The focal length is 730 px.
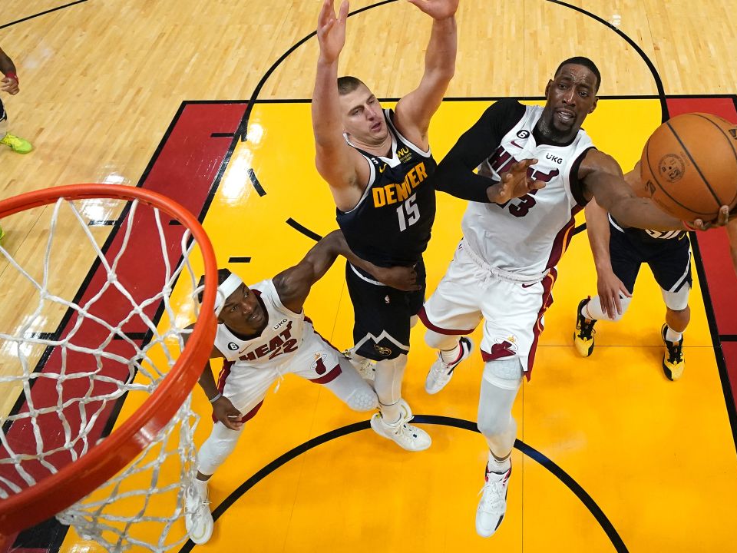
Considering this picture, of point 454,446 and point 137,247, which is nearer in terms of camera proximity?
point 454,446

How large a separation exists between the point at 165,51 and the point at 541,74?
3.84 metres

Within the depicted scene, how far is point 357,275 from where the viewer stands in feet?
11.7

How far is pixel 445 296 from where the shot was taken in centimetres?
378

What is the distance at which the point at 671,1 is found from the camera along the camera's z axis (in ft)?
24.8

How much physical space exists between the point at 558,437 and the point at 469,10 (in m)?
5.16

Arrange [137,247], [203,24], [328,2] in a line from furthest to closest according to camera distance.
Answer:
[203,24], [137,247], [328,2]

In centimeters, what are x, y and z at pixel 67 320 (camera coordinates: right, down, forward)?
(-209, 31, 502)

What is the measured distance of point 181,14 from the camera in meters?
8.12

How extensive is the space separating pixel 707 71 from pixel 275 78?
3.94 m

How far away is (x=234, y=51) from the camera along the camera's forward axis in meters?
7.47

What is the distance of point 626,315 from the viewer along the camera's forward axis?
4724mm

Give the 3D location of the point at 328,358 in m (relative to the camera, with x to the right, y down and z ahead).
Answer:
(-0.21, 0.42, 3.72)

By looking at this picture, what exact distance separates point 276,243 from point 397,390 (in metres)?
1.91

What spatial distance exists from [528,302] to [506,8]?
5.11 metres

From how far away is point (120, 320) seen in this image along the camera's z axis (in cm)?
495

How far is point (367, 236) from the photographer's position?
3325 millimetres

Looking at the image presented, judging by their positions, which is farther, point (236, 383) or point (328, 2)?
point (236, 383)

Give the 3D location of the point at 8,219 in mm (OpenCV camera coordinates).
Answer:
(-2913, -463, 5840)

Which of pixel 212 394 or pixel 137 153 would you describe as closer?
pixel 212 394

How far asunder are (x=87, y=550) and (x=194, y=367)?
6.51 ft

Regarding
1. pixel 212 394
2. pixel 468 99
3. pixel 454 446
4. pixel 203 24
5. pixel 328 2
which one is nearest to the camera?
pixel 328 2

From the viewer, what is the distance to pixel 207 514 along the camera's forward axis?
384 cm
